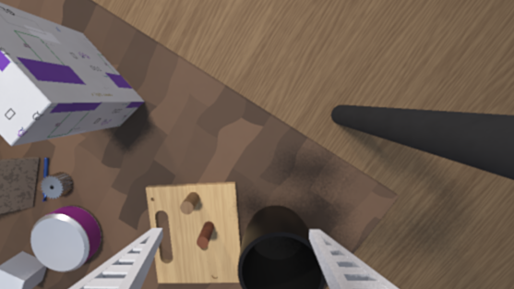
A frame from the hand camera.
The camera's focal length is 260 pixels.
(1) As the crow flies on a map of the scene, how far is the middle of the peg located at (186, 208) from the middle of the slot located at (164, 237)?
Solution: 7.4 centimetres
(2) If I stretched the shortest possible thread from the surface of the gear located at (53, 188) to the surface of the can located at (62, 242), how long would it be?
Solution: 1.8 centimetres
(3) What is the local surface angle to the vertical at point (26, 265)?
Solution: 0 degrees
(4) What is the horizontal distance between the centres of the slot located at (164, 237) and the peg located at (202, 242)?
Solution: 6.7 centimetres
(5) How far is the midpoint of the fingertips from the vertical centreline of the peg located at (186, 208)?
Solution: 10.6 centimetres
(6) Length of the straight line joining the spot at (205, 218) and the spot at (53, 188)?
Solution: 21.1 centimetres
